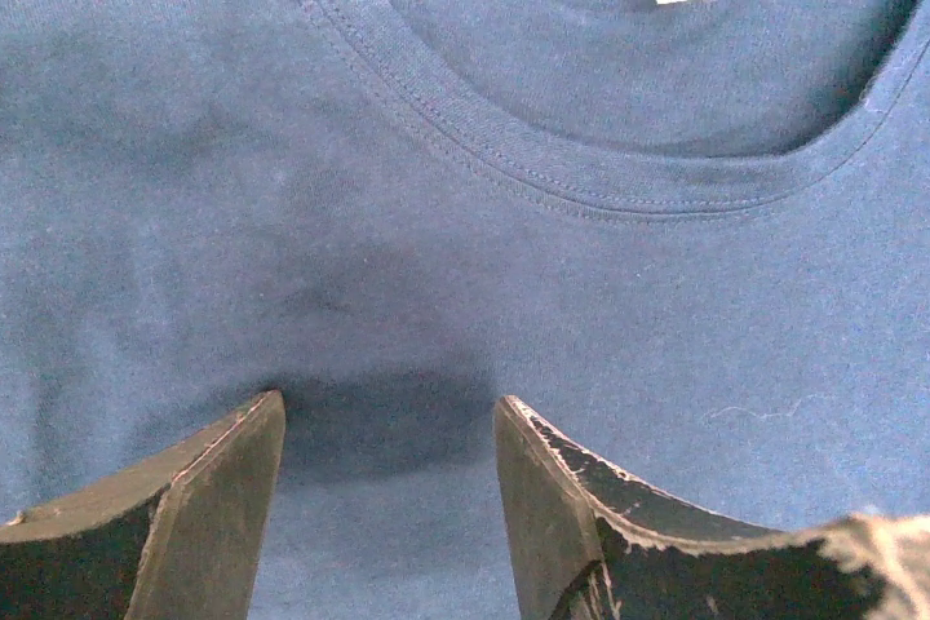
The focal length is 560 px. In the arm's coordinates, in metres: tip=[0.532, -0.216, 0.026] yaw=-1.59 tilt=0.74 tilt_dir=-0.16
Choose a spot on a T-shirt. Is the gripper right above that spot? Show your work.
T-shirt: pixel (402, 209)
Going straight down, the gripper lands at: (385, 398)
Offset right in the image ≈ 0.004 m
Offset up in the image ≈ 0.051 m
Image right, in the arm's axes = (cos(yaw), sin(yaw)) = (cos(-1.59), sin(-1.59)) = (-0.019, -1.000)
Image up, in the arm's axes = (-sin(yaw), cos(yaw)) = (1.000, -0.019)
Move = offset right × image right + offset up × image up = 0.004 × (-0.019, -1.000) + 0.051 × (1.000, -0.019) = (0.051, -0.005) m
Goal = tip + move = (0.532, -0.216) + (0.051, -0.005) = (0.583, -0.221) m
Distance to move = √(0.051² + (-0.005)²) = 0.051 m
Lined up (within 0.02 m)? 0.051 ≥ 0.02, so no
